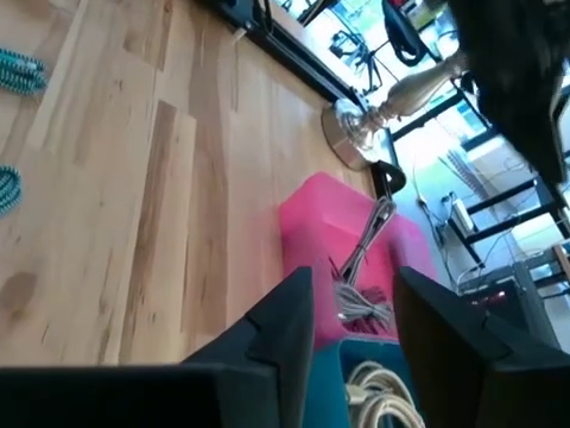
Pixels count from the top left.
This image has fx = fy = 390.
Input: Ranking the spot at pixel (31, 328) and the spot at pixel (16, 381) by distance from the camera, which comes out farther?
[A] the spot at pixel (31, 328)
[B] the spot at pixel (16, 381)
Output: A
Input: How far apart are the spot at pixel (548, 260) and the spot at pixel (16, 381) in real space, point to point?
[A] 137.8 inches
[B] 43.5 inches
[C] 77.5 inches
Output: A
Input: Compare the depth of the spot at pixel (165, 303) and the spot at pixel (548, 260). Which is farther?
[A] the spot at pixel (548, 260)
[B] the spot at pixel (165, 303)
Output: A
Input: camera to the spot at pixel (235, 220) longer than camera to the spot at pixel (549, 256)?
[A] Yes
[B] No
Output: B
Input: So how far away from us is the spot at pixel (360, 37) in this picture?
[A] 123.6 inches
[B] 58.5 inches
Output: A
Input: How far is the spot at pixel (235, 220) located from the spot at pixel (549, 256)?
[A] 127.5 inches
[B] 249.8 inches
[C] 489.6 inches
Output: A
